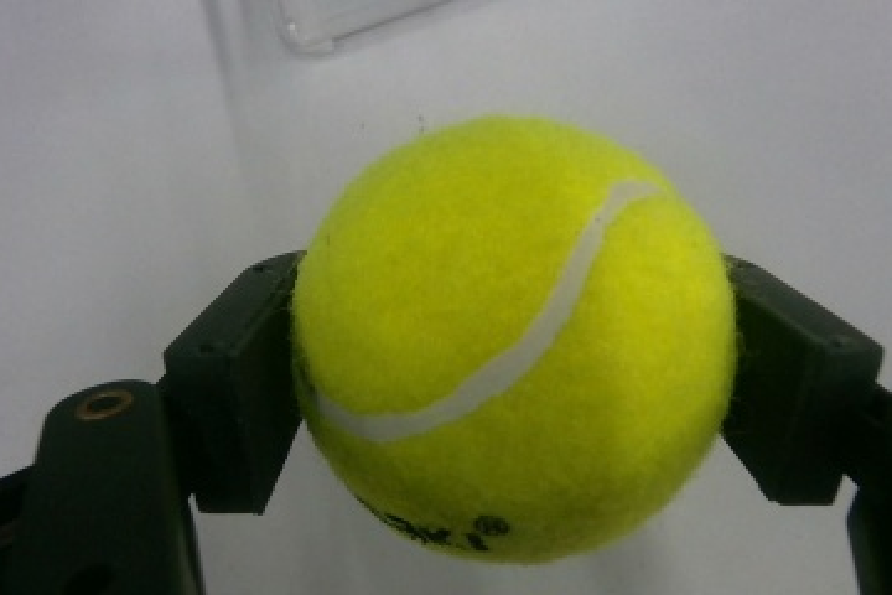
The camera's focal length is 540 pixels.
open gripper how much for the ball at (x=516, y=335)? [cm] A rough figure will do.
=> 6
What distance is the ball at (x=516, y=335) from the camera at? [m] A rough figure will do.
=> 0.07
